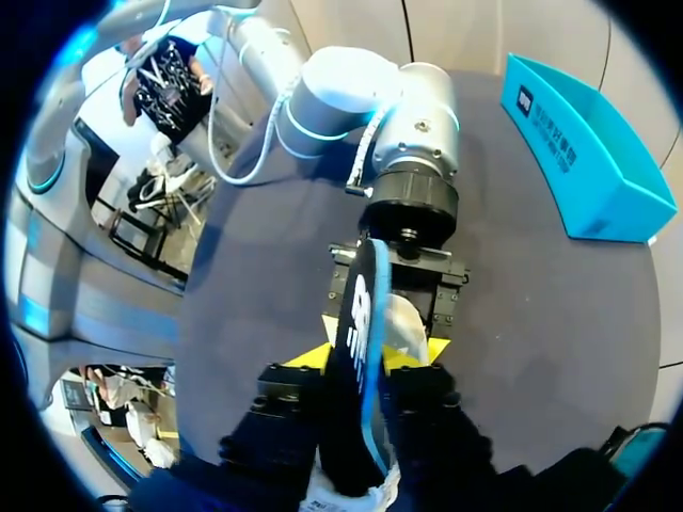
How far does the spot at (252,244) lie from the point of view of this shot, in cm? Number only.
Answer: 33
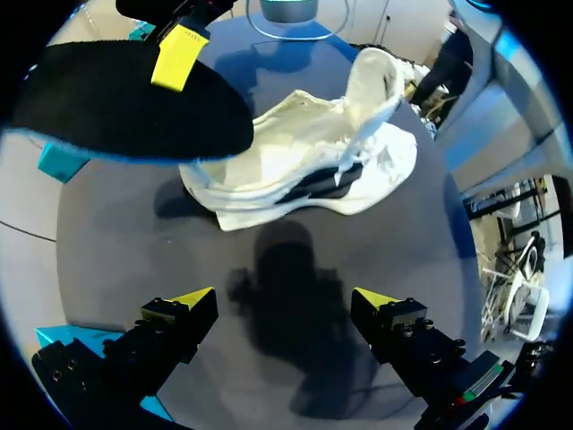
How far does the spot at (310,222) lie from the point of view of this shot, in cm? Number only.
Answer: 23
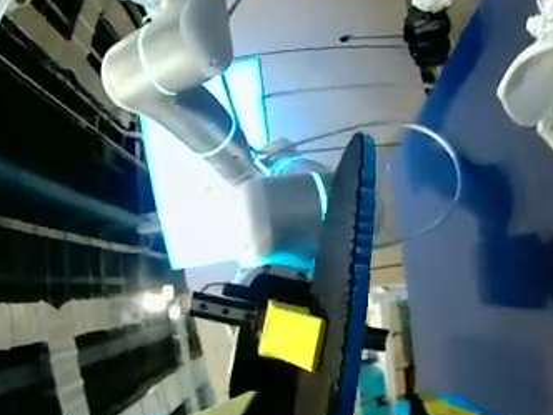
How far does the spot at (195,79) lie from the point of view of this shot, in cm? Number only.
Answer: 45
